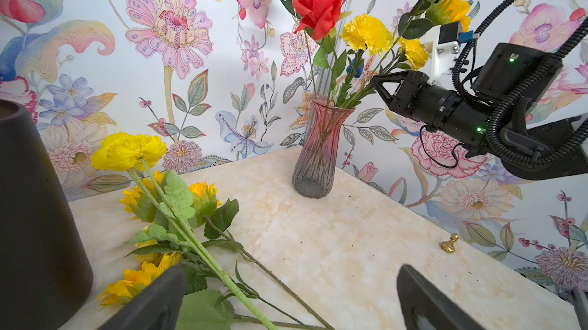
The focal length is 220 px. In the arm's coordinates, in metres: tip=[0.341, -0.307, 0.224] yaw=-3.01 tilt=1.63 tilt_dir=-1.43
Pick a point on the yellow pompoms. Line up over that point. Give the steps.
Yellow pompoms: pixel (367, 33)
Spot straight below the gripper: below the picture
Offset right in the picture ≈ 0.085 m
Offset up in the picture ≈ 0.286 m
Picture right, in the arm's axes = (cos(yaw), sin(yaw)) = (cos(-3.01), sin(-3.01)) = (-0.991, -0.131)
Picture up, in the arm's axes = (-sin(yaw), cos(yaw)) = (0.131, -0.991)
Move = offset right × picture right + offset up × picture up = 0.085 × (-0.991, -0.131) + 0.286 × (0.131, -0.991) = (-0.047, -0.295) m
Goal = tip + move = (0.341, -0.307) + (-0.047, -0.295) = (0.294, -0.602) m
Distance to move = √((-0.047)² + (-0.295)²) = 0.299 m
Lined up already (within 0.02 m)? 0.299 ≥ 0.02, so no
